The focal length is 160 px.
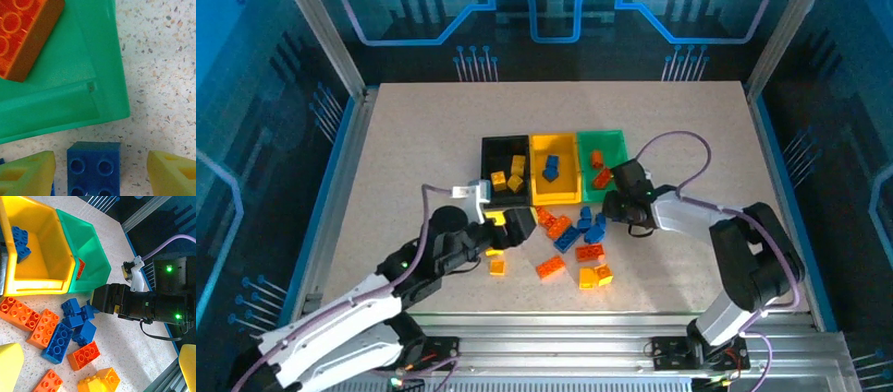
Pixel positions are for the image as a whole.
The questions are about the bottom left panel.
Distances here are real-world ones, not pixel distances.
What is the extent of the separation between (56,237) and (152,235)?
2.014 ft

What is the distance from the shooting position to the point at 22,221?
0.329 metres

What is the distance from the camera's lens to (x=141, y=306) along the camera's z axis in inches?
11.94

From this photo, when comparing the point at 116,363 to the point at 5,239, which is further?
the point at 116,363

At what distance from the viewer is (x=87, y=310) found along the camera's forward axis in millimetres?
346

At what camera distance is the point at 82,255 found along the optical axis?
0.449 meters

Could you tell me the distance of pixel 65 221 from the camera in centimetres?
37.0

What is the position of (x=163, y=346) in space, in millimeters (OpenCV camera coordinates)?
(247, 199, 595)

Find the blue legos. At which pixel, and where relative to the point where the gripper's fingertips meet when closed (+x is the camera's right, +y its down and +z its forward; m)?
[78,318], offset (-0.041, 0.015, 0.225)

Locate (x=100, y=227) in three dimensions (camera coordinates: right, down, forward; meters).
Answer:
(0.011, -0.276, 0.655)

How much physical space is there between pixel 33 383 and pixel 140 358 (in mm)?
316

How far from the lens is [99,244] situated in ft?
1.358

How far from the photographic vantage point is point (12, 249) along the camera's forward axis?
221 mm

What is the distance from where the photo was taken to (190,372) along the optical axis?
82mm

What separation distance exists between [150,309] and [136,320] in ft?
0.227

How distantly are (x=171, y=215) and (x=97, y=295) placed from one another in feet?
2.088

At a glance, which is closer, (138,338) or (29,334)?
(29,334)

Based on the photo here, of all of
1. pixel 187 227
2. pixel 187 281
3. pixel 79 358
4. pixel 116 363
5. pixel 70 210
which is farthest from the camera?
pixel 187 227
